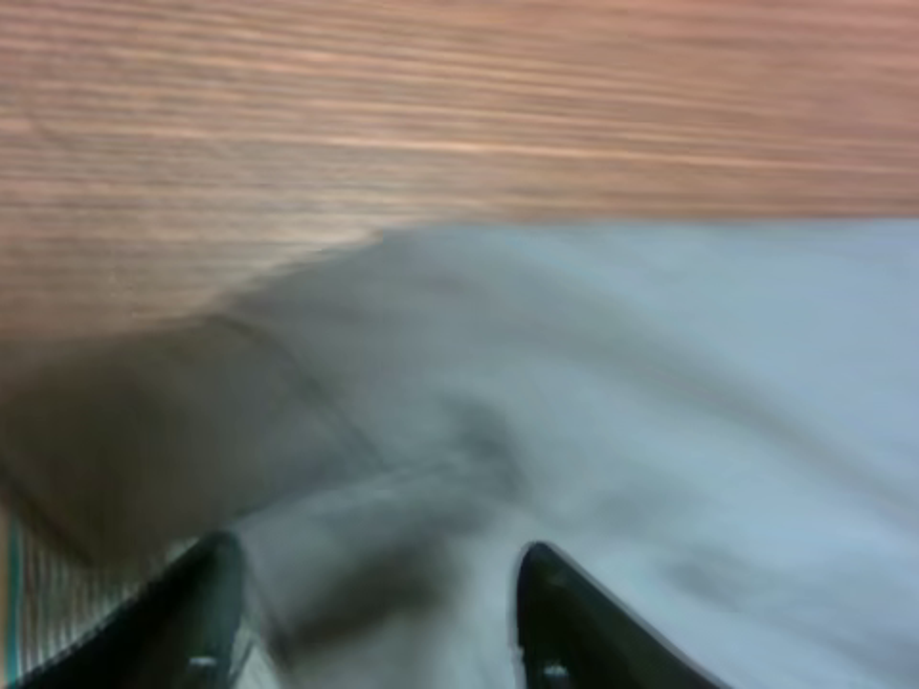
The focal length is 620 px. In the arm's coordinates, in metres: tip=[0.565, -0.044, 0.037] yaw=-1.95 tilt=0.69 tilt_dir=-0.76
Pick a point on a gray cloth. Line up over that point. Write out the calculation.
Gray cloth: at (678, 399)
Where the gripper would land: (325, 534)
Offset right in the picture: about 0.094 m
Offset up in the picture: about 0.032 m
Picture right, in the arm's axes = (cos(yaw), sin(yaw)) = (cos(-1.95), sin(-1.95)) = (-0.370, -0.929)
Picture up, in the arm's axes = (-sin(yaw), cos(yaw)) = (0.929, -0.370)
Move = offset right * picture right + offset up * picture up = 0.094 * (-0.370, -0.929) + 0.032 * (0.929, -0.370) = (-0.005, -0.099) m
New position = tip + move = (0.565, -0.044) + (-0.005, -0.099) = (0.560, -0.143) m
Distance to move = sqrt((-0.005)^2 + (-0.099)^2) = 0.099 m
Lined up before the move (within 0.02 m)? 0.099 >= 0.02, so no
